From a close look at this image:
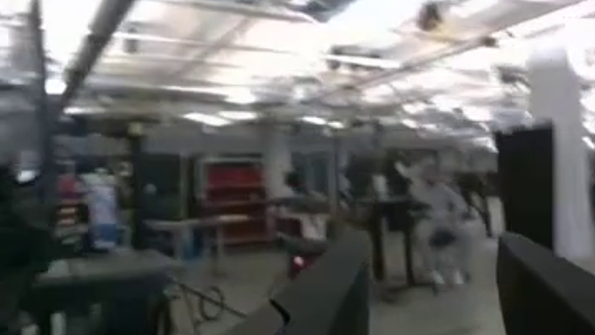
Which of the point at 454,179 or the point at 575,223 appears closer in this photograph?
the point at 575,223

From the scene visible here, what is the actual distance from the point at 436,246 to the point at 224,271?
2052mm

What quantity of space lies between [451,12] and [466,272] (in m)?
2.57

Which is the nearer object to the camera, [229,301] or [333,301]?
[333,301]

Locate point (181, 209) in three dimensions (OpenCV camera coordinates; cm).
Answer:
(-106.7, 39.7, 531.8)

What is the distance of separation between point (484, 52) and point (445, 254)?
216.3 cm

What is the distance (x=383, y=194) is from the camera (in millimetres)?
5332

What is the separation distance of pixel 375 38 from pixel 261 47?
45.60 inches

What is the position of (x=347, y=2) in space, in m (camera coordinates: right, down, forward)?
(0.418, -1.363, 4.427)

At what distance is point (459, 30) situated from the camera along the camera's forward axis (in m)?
5.07

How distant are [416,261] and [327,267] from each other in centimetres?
538.0

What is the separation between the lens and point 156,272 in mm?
1357

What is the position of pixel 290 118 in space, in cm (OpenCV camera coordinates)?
(-4.9, -50.4, 562.0)

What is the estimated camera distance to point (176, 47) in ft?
17.84

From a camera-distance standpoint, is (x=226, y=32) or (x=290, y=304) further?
(x=226, y=32)

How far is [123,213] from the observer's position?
1.90 meters

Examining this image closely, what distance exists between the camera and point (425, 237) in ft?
17.18

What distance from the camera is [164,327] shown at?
1.65m

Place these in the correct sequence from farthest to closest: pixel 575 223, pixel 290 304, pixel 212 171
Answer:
pixel 212 171 > pixel 575 223 > pixel 290 304

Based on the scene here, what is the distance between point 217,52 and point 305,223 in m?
1.90

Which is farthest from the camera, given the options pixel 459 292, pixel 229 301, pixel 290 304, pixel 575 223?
pixel 459 292

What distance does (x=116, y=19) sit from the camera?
13.746 feet

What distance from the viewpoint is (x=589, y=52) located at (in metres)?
4.73
